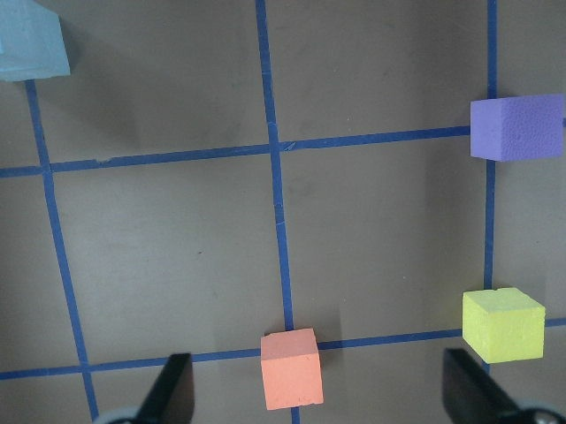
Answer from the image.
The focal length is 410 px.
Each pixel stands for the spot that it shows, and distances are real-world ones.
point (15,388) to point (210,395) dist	0.234m.
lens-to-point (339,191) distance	0.454m.
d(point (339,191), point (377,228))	0.061m.
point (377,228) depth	0.464m.
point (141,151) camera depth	0.438m.
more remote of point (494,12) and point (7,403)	Point (7,403).
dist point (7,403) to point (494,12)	0.708m.
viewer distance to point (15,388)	0.489m.
